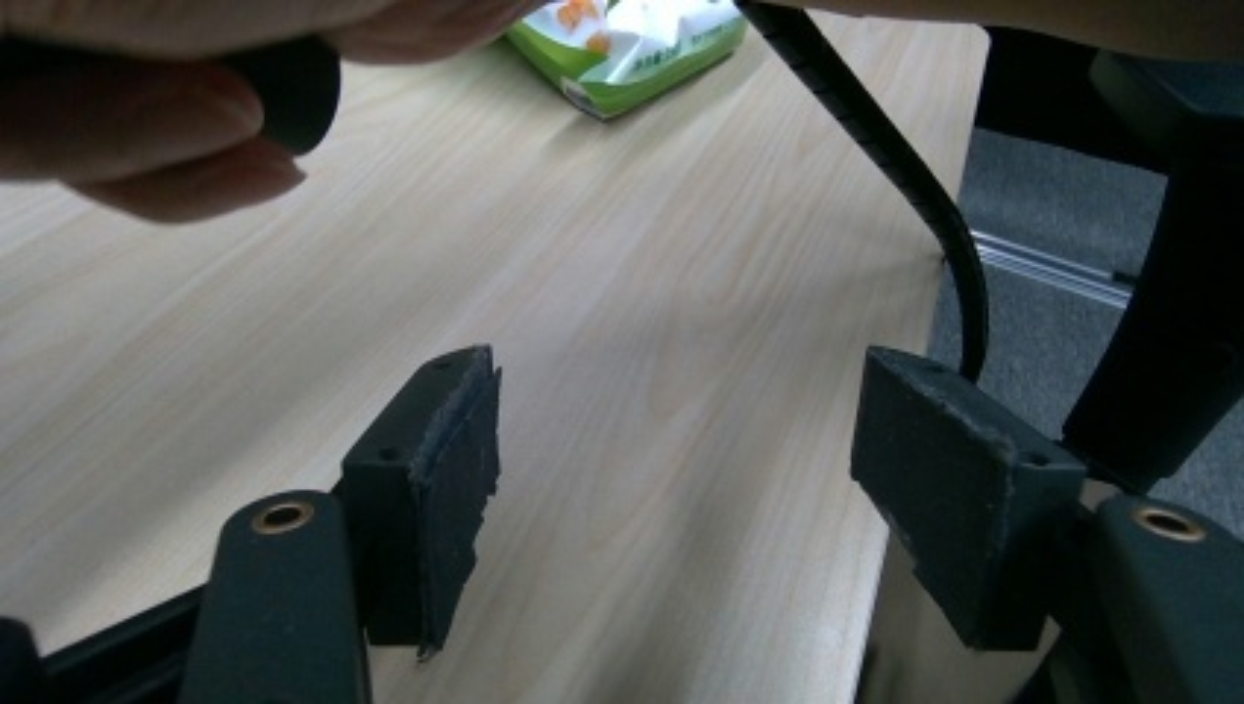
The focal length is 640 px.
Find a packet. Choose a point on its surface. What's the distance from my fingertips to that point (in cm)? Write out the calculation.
Where the fingertips would meet: at (679, 388), depth ≈ 11.2 cm
Packet: at (614, 51), depth ≈ 26.3 cm
Forward = object depth − fingertip depth = 26.3 − 11.2 = 15.1 cm
Right of the fingertips ≈ -1.2 cm
Down from the fingertips ≈ -13.1 cm
Total distance = √(forward² + right² + down²) = √(15.1² + (-1.2)² + (-13.1)²) = 20.0 cm
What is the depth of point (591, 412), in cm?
18.6
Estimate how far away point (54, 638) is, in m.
0.140
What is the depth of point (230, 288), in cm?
20.9
